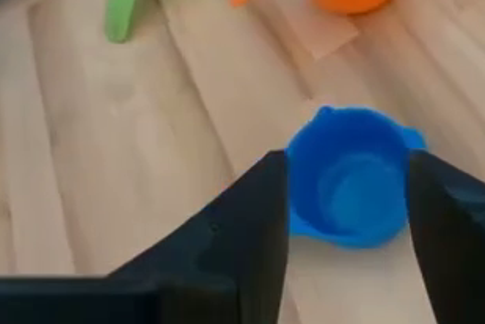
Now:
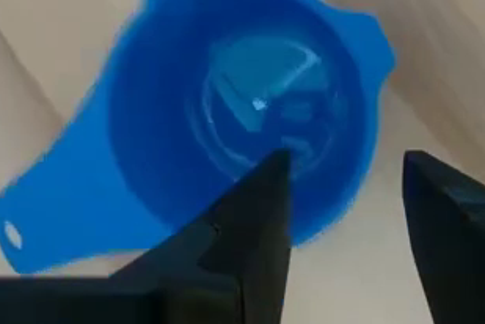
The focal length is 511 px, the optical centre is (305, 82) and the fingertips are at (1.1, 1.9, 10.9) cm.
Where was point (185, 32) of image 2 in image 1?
[329, 142]
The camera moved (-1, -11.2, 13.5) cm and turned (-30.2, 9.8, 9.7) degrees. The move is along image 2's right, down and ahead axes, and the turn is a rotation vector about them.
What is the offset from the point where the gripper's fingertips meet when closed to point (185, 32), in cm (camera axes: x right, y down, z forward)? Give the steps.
Same point in image 1: (329, 142)
Lens distortion: small
Corrected for the turn = (329, 142) rotated by (30.2, -9.8, -9.7) degrees = (224, -138)
Shift in y = -138 - 32 = -170 px
Pixels from centre = -138 - 82 = -220 px
Depth = (focal length * move down - pixels from centre * move ahead) / shift = (511 * (-11.2) - (-220) * 13.5) / (-170) = (-5723.2 - (-2970)) / (-170) = -2753.2 / (-170) = 16.2 cm
Right of the camera = (x - centre x) * depth / focal length = (185 - 305) * 16.2 / 511 = -3.8 cm
Down from the camera = (y - centre y) * depth / focal length = (32 - 82) * 16.2 / 511 = -1.6 cm
From the fingertips = (right, down, depth) - fingertips = (-3.8, -1.6, 16.2) - (1.1, 1.9, 10.9) = (-4.9, -3.5, 5.3) cm
Between the fingers? no
